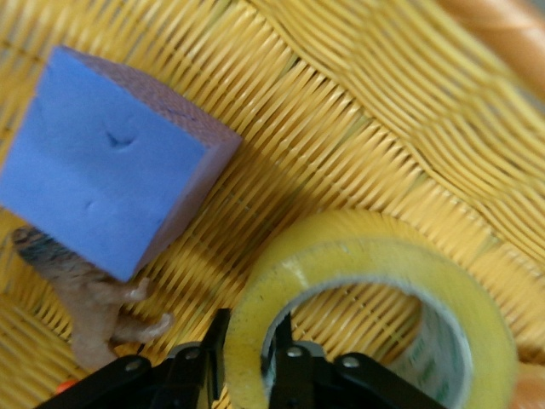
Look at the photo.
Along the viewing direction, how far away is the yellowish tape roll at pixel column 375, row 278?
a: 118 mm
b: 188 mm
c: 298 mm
a

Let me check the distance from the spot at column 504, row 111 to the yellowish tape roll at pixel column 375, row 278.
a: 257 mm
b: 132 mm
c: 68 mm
c

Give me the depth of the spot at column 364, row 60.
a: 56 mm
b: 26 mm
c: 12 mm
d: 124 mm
d

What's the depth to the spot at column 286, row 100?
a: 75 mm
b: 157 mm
b

